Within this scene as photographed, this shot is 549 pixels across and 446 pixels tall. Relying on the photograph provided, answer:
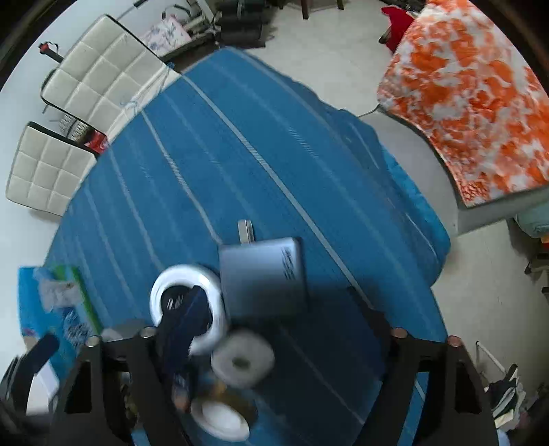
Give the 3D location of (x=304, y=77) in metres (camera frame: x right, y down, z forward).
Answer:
(0.174, -0.843, 0.909)

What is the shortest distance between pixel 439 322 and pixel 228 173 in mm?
231

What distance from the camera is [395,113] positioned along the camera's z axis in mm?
392

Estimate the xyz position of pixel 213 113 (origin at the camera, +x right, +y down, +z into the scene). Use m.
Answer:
(-0.058, -0.117, 0.178)

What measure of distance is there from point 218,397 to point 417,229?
1.441 feet

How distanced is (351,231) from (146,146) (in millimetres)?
227

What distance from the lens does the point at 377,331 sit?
7.1 centimetres

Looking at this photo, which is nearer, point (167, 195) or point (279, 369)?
point (279, 369)

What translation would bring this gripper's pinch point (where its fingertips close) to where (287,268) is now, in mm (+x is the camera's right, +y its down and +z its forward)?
(8, -14, 3)

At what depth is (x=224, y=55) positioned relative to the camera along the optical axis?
0.595ft

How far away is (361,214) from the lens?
15.1cm

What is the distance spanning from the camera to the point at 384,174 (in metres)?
0.38

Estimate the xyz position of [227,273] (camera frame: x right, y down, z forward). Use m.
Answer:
(-0.031, 0.027, 0.139)

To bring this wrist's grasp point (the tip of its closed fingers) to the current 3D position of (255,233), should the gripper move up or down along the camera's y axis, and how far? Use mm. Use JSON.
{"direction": "up", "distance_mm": 37}

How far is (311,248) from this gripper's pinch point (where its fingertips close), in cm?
4.6

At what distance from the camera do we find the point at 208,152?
0.18 metres

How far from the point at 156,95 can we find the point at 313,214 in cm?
24.3

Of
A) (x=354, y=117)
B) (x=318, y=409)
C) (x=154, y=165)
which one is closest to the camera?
(x=318, y=409)

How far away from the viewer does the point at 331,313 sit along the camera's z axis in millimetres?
152

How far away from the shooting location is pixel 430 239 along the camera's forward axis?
36.0 centimetres

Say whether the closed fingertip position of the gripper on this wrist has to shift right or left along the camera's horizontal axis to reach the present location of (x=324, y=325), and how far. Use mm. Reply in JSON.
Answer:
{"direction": "right", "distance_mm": 40}

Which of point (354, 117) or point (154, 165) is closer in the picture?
point (154, 165)

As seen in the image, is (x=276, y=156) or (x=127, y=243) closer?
(x=276, y=156)

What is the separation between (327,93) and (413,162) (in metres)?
0.73

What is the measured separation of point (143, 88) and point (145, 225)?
2.689 ft

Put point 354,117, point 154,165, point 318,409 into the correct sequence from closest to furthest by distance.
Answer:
point 318,409 → point 154,165 → point 354,117

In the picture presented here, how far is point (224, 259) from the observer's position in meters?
0.14
